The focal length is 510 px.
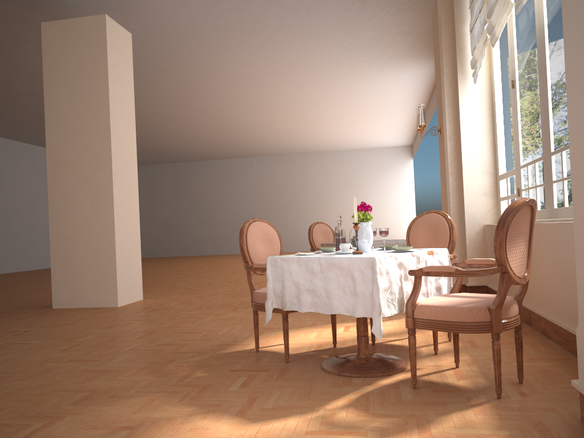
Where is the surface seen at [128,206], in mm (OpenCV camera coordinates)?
(-2123, -239, 6571)

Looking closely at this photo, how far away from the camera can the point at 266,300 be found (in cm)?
328

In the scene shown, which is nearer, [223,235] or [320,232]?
[320,232]

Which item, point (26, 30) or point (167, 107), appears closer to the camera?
point (26, 30)

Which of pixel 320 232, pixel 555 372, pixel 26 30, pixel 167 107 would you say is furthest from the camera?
pixel 167 107

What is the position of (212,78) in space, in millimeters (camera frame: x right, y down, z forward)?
(-1611, -2971, 10238)

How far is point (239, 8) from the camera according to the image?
7.12m

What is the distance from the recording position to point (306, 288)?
2.81 metres

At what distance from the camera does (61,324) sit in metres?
5.06

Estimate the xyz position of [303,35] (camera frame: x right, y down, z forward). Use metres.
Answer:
(0.19, -3.08, 8.23)

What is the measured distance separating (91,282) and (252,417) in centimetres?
462

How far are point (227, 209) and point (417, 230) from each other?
17.8 metres

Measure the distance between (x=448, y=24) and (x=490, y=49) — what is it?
0.61m

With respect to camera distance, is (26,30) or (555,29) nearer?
(555,29)

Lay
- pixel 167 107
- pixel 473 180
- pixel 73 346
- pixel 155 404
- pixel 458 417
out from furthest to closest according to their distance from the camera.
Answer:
pixel 167 107 → pixel 473 180 → pixel 73 346 → pixel 155 404 → pixel 458 417

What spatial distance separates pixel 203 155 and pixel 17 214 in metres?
7.15

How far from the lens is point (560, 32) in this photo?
11.3 ft

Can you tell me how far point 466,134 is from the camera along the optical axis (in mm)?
5542

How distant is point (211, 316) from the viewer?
5119 millimetres

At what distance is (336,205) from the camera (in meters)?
20.4

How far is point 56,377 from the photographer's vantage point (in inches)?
122

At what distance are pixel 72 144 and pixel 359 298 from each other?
505 centimetres

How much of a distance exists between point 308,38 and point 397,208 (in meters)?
12.5
